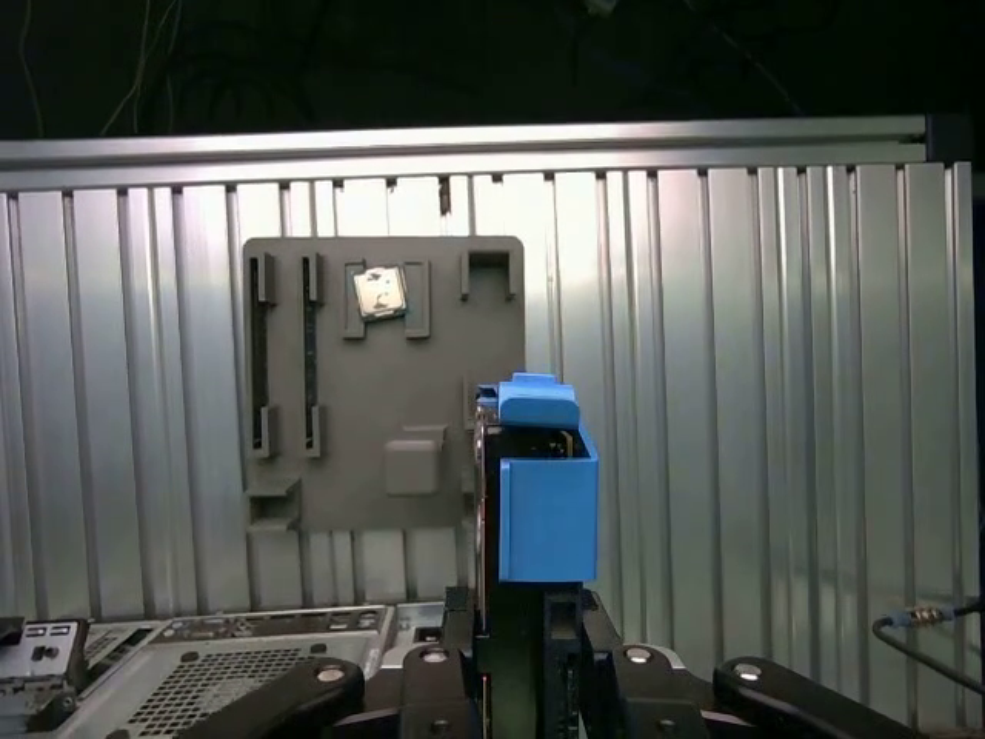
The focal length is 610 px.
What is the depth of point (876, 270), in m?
0.479
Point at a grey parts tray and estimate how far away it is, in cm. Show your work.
Position in the image: (374, 334)
Opposite edges: (383, 237), (383, 527)
Span in pixels = 527 - 237 = 290 px
Real span ≈ 21.6 cm
Distance = focal length × real span / span in pixels = 610 × 21.6 / 290 = 45.4 cm
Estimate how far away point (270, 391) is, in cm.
44.7
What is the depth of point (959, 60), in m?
1.307
